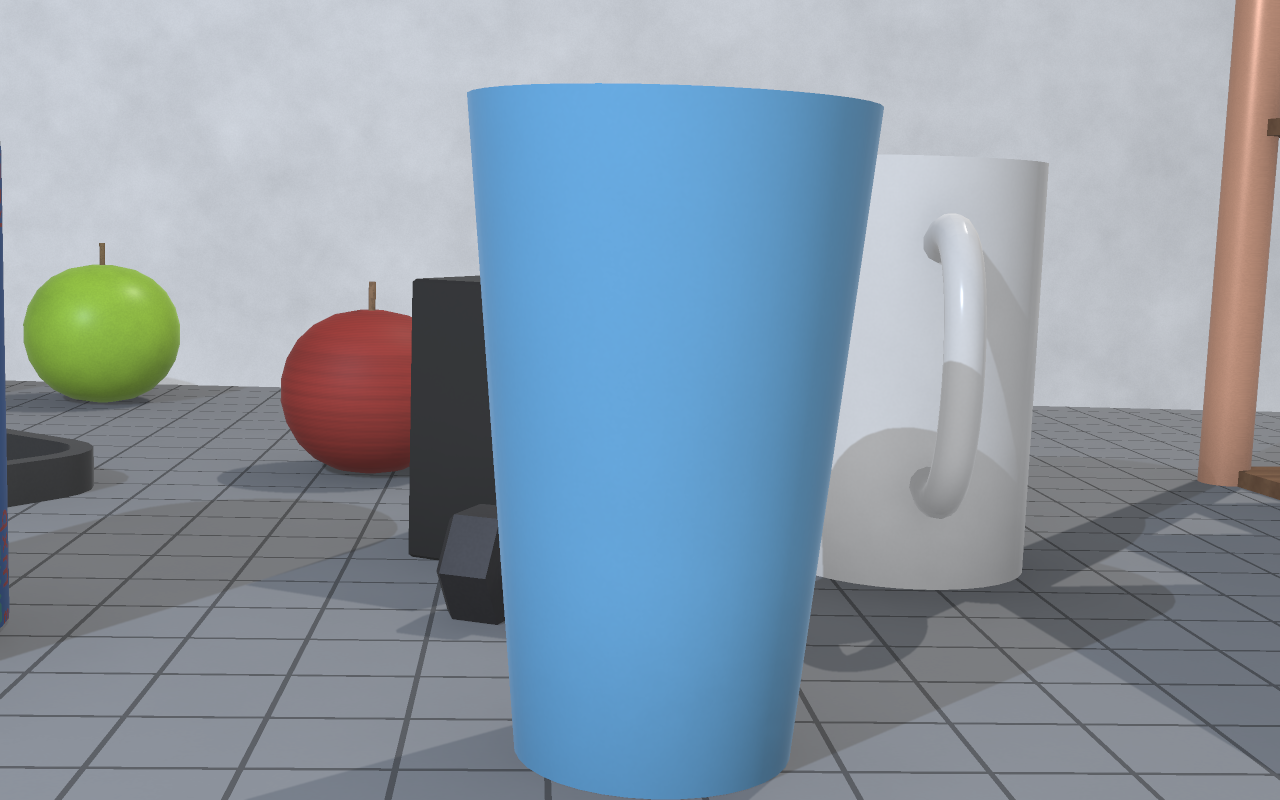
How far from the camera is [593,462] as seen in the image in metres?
0.239

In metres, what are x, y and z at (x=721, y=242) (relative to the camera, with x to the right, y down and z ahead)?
(0.012, -0.024, 0.230)

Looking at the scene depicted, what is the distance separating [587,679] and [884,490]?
0.547 feet

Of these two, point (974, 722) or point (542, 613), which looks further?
point (974, 722)

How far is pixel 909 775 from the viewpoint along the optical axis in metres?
0.263

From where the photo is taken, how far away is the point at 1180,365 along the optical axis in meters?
1.027

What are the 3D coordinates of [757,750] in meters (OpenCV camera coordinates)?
(0.020, 0.059, 0.254)

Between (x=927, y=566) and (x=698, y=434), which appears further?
(x=927, y=566)

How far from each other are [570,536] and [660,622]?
20mm

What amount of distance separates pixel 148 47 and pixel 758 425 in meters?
0.817

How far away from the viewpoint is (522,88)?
23.4 cm

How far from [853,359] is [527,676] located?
6.63 inches

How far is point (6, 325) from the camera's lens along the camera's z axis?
3.172 ft

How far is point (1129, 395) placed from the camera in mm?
1027

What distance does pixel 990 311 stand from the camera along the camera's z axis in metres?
0.391

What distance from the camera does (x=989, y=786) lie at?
0.851ft

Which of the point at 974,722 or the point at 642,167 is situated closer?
the point at 642,167

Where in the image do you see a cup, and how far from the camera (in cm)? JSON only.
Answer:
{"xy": [664, 412], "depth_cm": 23.5}
